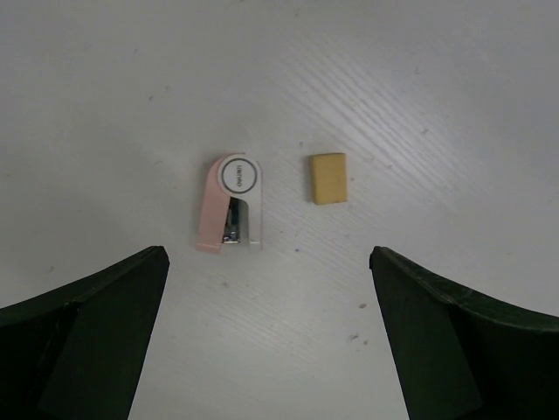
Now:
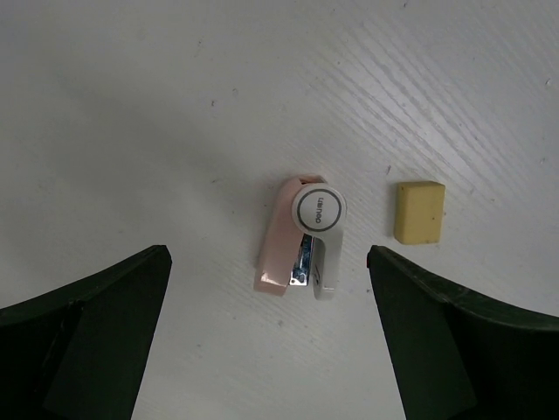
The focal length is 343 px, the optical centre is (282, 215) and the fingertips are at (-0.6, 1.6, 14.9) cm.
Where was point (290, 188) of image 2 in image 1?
[217, 162]
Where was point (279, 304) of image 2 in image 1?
[219, 264]
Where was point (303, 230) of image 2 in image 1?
[228, 193]
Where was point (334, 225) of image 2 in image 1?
[253, 187]
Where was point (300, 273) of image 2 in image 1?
[231, 232]
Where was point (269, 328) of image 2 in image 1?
[215, 289]
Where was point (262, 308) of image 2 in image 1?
[206, 271]
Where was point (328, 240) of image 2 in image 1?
[250, 200]
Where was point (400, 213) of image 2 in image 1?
[313, 180]
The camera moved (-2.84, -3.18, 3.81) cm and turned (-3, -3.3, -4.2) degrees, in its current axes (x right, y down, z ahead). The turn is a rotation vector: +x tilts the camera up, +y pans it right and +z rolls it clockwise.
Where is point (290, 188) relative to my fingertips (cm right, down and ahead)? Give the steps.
Match in image 1: (217, 162)
Lens distortion: small
With the camera's turn undone = (217, 162) rotated by (3, 3.3, 4.2) degrees = (241, 140)
Parallax in x = 241 - 290 = -49 px
Pixels from centre = 241 - 282 = -41 px
Depth = (focal length * move right - pixels from centre * move ahead) / parallax = (343 * (-2.84) - (-41) * 3.81) / (-49) = (-974.12 - (-156.21)) / (-49) = -817.91 / (-49) = 16.7 cm
Right of the camera = (x - centre x) * depth / focal length = (290 - 282) * 16.7 / 343 = 0.4 cm
Down from the camera = (y - centre y) * depth / focal length = (188 - 215) * 16.7 / 343 = -1.3 cm
From the fingertips = (right, down, depth) - fingertips = (0.4, -1.3, 16.7) - (-0.6, 1.6, 14.9) = (1.0, -2.9, 1.8) cm
Between the fingers? no
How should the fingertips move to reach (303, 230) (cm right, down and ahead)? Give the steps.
Match in image 1: (228, 193)
Lens distortion: small
With the camera's turn undone = (228, 193) rotated by (3, 3.3, 4.2) degrees = (250, 172)
Parallax in y = 172 - 230 = -58 px
Pixels from centre = 172 - 215 = -43 px
Depth = (focal length * move down - pixels from centre * move ahead) / parallax = (343 * (-3.18) - (-43) * 3.81) / (-58) = (-1090.74 - (-163.83)) / (-58) = -926.91 / (-58) = 16.0 cm
Right of the camera = (x - centre x) * depth / focal length = (303 - 282) * 16.0 / 343 = 1.0 cm
Down from the camera = (y - centre y) * depth / focal length = (230 - 215) * 16.0 / 343 = 0.7 cm
From the fingertips = (right, down, depth) - fingertips = (1.0, 0.7, 16.0) - (-0.6, 1.6, 14.9) = (1.6, -0.9, 1.1) cm
Between the fingers? maybe
